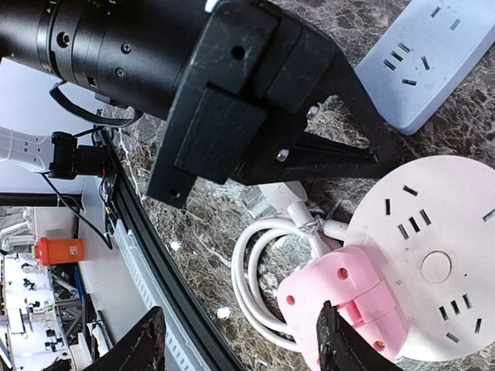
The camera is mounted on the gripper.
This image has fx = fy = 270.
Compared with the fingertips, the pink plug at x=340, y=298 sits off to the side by 43 millimeters to the right.
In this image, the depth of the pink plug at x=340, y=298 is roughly 103 millimeters.
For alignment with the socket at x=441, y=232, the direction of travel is right.
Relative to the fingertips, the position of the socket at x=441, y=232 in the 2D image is higher.
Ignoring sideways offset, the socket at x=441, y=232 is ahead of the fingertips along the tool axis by 11 millimeters.
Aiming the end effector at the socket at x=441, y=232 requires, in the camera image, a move up.
